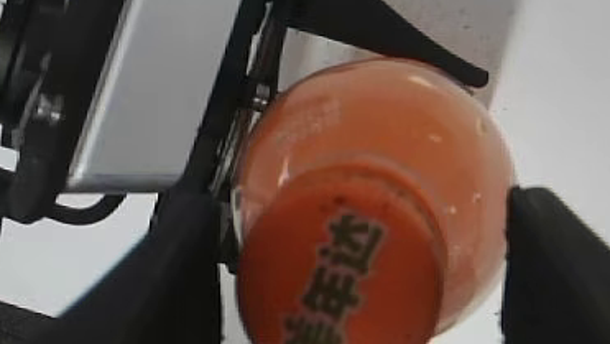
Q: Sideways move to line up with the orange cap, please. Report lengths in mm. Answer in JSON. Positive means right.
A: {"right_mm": -6}
